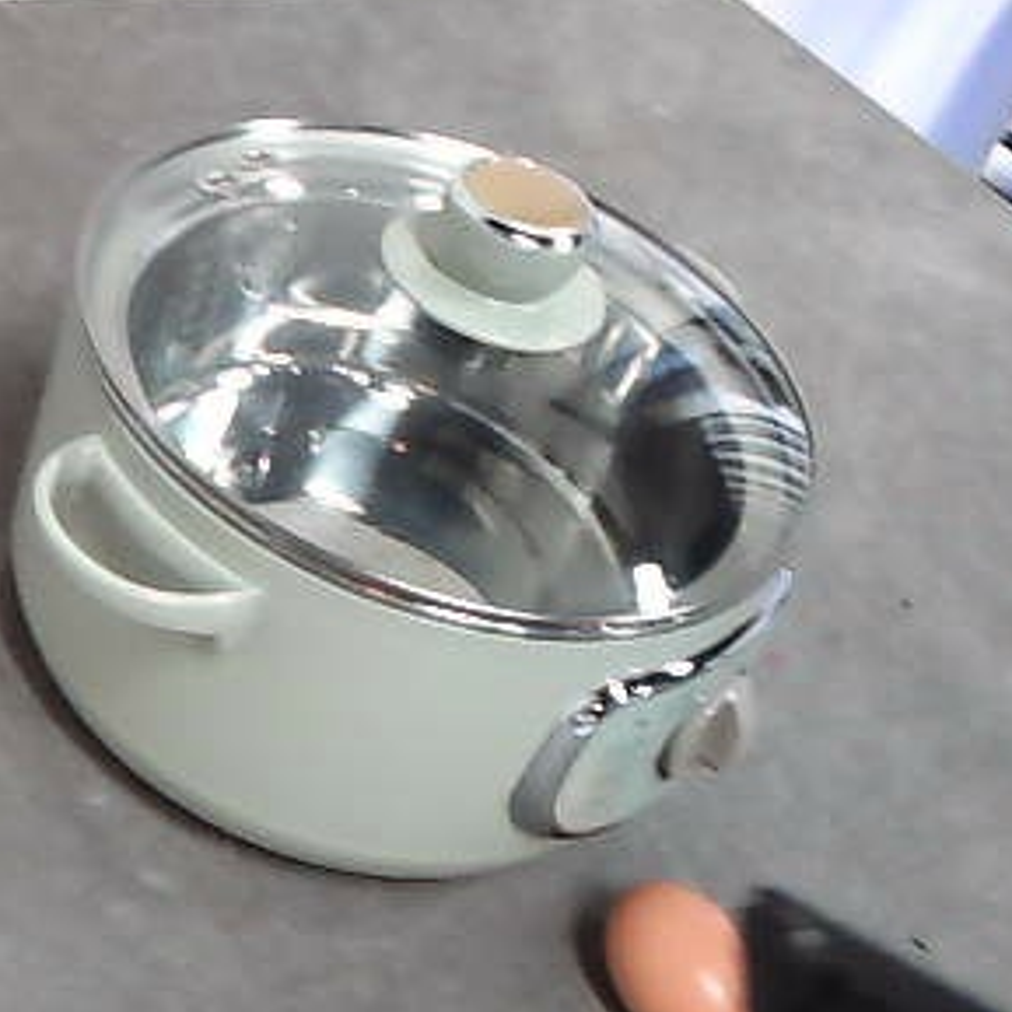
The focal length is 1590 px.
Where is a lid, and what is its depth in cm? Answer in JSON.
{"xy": [555, 453], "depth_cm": 59.2}
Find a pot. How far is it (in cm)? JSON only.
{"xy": [414, 488], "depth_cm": 59.7}
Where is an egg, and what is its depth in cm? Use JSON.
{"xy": [670, 940], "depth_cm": 49.3}
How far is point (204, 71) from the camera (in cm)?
84.2
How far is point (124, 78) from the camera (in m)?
0.815
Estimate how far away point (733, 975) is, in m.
0.492
